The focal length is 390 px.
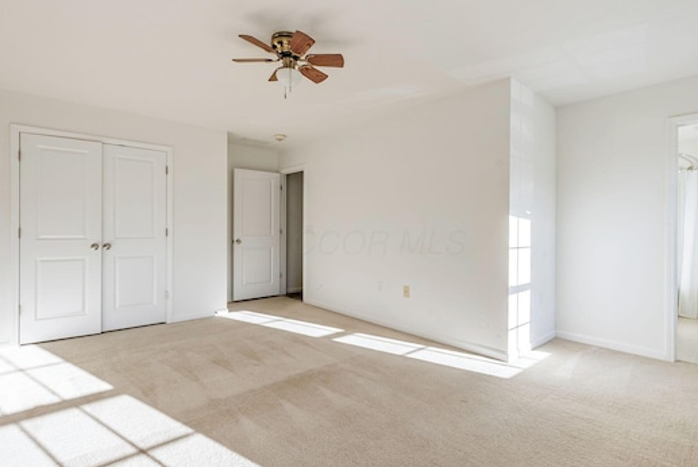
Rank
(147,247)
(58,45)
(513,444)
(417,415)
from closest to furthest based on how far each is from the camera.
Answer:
(513,444), (417,415), (58,45), (147,247)

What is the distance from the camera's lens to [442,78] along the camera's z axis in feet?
11.1

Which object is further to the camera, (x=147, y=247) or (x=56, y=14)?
(x=147, y=247)

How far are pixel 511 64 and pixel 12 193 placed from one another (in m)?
4.81

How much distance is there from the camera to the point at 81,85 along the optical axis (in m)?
3.88

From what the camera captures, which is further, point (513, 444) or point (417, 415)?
point (417, 415)

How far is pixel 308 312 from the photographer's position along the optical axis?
5458 mm

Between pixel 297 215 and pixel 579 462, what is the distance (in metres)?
5.89

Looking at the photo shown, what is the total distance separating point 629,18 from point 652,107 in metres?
1.50

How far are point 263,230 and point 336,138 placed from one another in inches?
83.5

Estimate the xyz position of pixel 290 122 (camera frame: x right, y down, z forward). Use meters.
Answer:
(-0.71, -1.39, 4.95)

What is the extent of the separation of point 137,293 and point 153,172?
4.79ft

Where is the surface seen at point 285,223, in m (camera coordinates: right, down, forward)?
(-1.10, -0.17, 6.95)

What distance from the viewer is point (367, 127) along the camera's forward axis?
4.90 metres

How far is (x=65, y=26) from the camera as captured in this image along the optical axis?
109 inches

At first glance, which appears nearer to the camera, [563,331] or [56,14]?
[56,14]

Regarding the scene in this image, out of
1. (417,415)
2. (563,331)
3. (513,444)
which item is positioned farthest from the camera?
(563,331)

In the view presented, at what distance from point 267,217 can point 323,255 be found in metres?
1.43

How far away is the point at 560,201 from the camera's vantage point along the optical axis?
4022 millimetres

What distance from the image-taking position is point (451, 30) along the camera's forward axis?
2591mm

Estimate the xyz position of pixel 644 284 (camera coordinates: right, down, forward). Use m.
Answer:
(2.80, 0.48, 3.43)

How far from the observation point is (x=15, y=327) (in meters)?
4.10

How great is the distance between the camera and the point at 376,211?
4.80m
